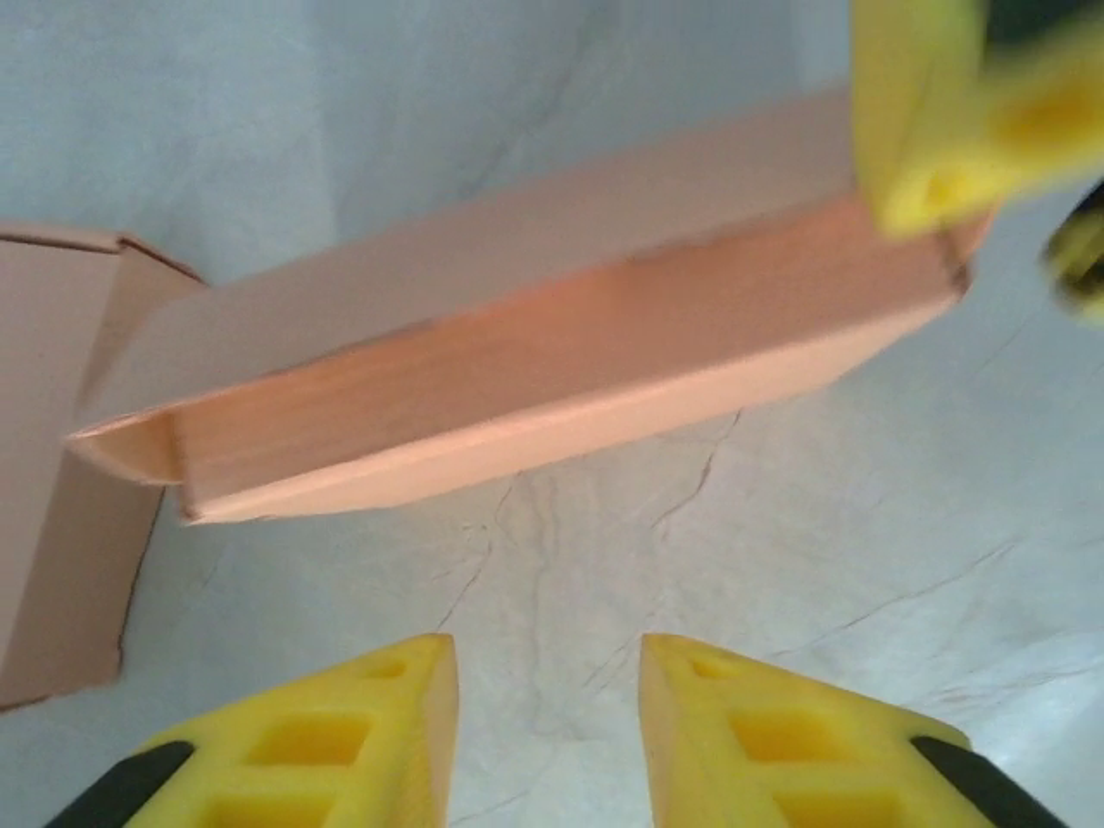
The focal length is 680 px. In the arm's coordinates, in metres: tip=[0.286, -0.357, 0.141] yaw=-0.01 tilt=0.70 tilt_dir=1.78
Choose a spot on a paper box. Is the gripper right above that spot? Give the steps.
Paper box: at (78, 292)
Where the gripper would land: (618, 615)
Gap right in the picture ≈ -0.169 m
Gap up in the picture ≈ 0.104 m
Picture right, in the arm's axes = (cos(yaw), sin(yaw)) = (cos(-0.01), sin(-0.01)) = (1.000, -0.010)
Picture up, in the arm's axes = (-sin(yaw), cos(yaw)) = (0.010, 1.000)
Move = gap right × picture right + gap up × picture up = -0.169 × (1.000, -0.010) + 0.104 × (0.010, 1.000) = (-0.168, 0.106) m
New position = tip + move = (0.286, -0.357) + (-0.168, 0.106) = (0.118, -0.251) m
Distance to move = √((-0.168)² + 0.106²) = 0.199 m
Lined up (within 0.02 m)? 0.199 ≥ 0.02, so no
